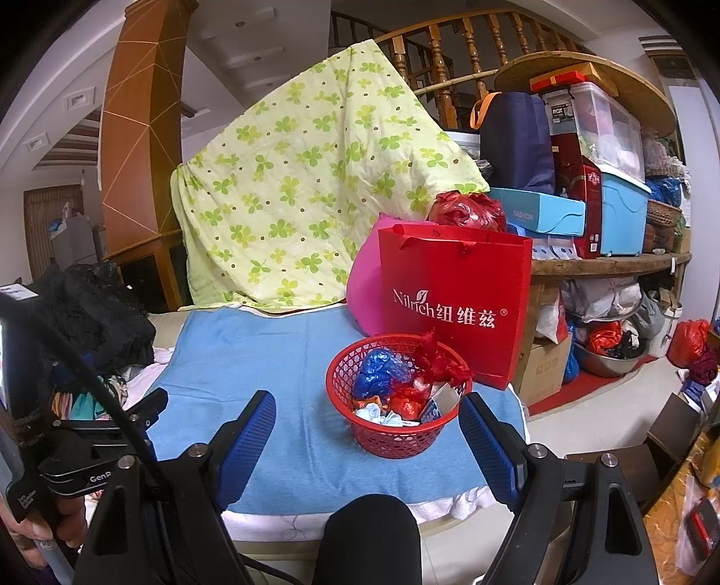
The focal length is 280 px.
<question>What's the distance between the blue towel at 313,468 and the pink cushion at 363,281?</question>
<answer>55 cm</answer>
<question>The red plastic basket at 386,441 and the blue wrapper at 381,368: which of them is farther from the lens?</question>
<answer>the blue wrapper</answer>
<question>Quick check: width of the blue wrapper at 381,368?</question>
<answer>11 cm</answer>
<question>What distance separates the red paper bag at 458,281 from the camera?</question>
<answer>50 cm</answer>
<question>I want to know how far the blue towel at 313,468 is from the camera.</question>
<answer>43 cm</answer>
